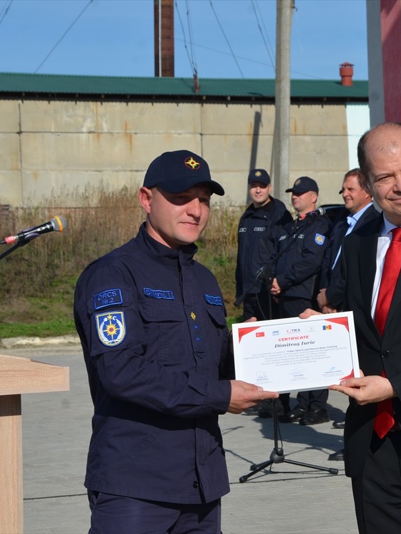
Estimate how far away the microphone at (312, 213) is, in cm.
964.1
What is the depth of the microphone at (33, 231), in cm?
500.8
